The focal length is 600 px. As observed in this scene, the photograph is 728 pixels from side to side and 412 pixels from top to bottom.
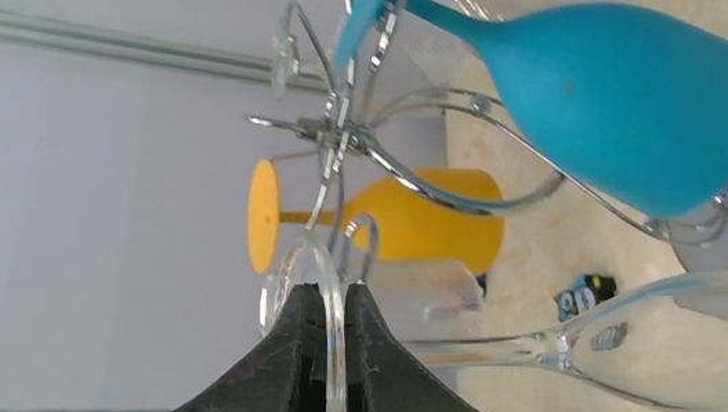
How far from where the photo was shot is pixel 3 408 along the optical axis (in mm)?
680

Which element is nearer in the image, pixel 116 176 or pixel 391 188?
pixel 391 188

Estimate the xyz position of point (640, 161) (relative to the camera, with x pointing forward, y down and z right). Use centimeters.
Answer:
(24.8, -1.8, 11.4)

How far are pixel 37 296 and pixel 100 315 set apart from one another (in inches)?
3.04

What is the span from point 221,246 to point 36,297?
237mm

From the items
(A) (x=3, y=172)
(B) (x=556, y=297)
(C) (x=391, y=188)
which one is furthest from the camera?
(A) (x=3, y=172)

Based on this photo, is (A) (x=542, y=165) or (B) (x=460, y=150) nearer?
(A) (x=542, y=165)

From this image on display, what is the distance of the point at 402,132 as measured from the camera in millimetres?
980

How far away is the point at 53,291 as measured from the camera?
2.410ft

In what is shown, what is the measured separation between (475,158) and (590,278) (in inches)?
12.16

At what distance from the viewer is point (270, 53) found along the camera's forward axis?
0.892 meters

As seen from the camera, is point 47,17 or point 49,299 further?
point 47,17

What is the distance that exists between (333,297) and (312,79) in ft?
2.740

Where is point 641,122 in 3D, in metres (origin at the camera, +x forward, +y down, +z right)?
(0.240, -0.033, 0.111)

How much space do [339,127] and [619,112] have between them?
0.138 meters

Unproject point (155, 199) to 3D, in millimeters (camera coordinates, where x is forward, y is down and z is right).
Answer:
(811, -8, -286)

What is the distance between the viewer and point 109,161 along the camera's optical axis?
80.6 cm

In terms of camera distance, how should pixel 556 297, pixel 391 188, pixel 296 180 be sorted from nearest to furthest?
pixel 296 180 → pixel 391 188 → pixel 556 297

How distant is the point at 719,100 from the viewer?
0.239 m

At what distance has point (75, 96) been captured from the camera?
81.7cm

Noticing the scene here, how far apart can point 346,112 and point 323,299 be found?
0.641 ft

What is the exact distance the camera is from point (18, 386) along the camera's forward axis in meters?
0.692

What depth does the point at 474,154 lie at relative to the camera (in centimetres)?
84.8
